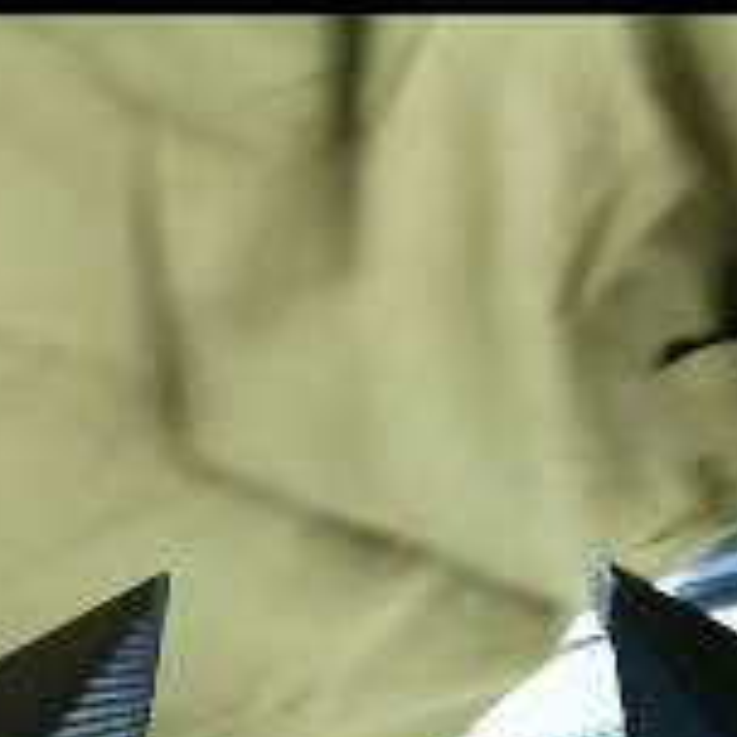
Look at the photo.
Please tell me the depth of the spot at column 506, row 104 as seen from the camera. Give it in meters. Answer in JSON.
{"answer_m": 0.30}
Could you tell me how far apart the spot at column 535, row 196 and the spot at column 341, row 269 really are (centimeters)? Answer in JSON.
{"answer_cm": 5}
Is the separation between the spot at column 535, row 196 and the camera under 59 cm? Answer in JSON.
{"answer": true}
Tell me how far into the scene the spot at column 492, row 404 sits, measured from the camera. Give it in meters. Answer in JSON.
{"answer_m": 0.32}
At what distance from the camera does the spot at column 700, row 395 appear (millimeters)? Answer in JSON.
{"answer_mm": 341}
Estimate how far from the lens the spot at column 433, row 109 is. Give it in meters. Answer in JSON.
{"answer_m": 0.29}
